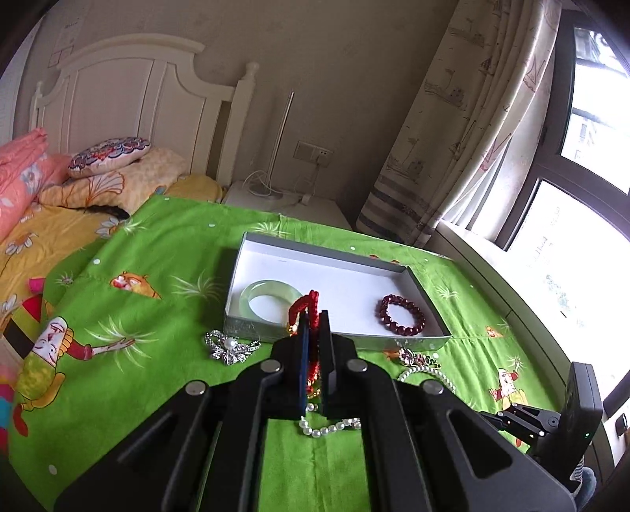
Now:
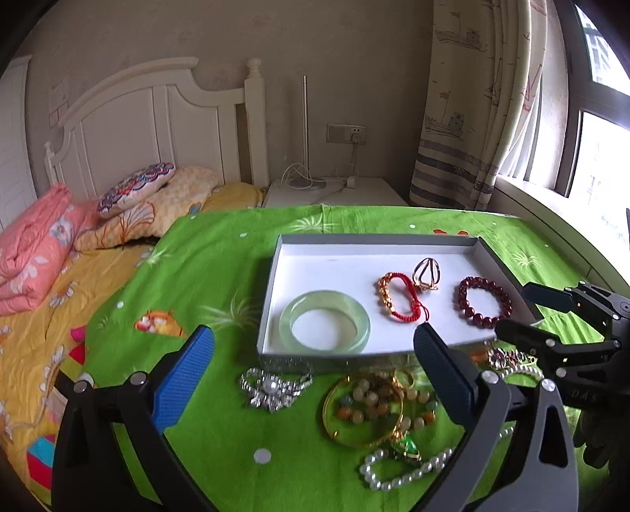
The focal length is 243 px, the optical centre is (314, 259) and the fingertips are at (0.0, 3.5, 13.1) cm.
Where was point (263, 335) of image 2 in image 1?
[228, 304]
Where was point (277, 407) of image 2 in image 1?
[233, 361]
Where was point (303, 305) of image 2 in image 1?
[258, 289]
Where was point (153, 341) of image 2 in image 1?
[128, 298]
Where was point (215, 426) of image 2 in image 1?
[181, 371]
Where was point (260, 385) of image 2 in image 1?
[221, 343]
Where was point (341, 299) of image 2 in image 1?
[289, 290]
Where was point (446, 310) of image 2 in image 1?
[368, 315]
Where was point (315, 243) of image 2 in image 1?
[272, 245]
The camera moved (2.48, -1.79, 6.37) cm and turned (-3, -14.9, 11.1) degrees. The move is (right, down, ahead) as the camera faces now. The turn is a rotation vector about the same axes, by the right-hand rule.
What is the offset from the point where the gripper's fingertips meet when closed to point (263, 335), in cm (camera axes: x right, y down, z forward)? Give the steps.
Match in image 1: (228, 304)
Lens distortion: small
Corrected for the turn = (228, 304) rotated by (3, 14.9, -11.1) degrees = (303, 298)
Parallax in x = 303 - 263 = 40 px
Pixels from centre = 303 - 314 = -11 px
Depth = (focal length * move right - pixels from centre * move ahead) / parallax = (243 * 2.48 - (-11) * 6.37) / 40 = (602.64 - (-70.07)) / 40 = 672.71 / 40 = 16.8 cm
Right of the camera ~ -3.7 cm
Down from the camera ~ 5.5 cm
From the fingertips = (right, down, depth) - fingertips = (-3.7, 5.5, 16.8) - (0.0, 3.5, 13.1) = (-3.7, 2.0, 3.7) cm
Between the fingers? no
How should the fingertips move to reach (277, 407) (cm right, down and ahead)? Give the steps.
Match in image 1: (233, 361)
Lens distortion: too large to triangulate
Depth by eye ~ 15.2 cm
Right of the camera ~ -2.7 cm
Down from the camera ~ 10.8 cm
From the fingertips = (right, down, depth) - fingertips = (-2.7, 10.8, 15.2) - (0.0, 3.5, 13.1) = (-2.7, 7.3, 2.1) cm
Between the fingers? no
